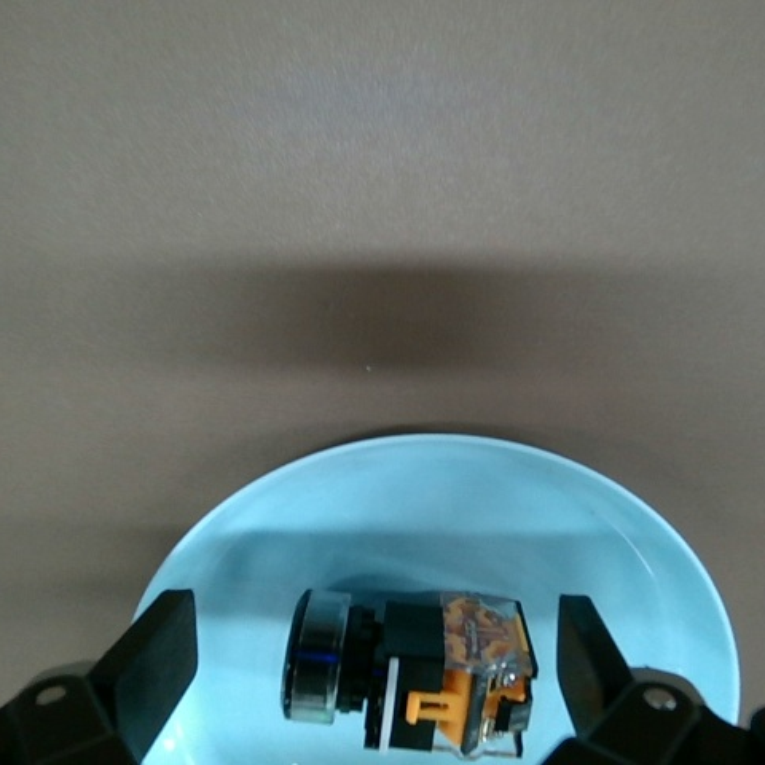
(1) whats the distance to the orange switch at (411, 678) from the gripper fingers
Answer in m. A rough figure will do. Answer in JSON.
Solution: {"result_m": 0.02}
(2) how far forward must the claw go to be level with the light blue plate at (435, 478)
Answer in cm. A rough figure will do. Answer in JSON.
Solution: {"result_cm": 2}
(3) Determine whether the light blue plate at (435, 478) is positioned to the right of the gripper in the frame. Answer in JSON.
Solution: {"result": true}
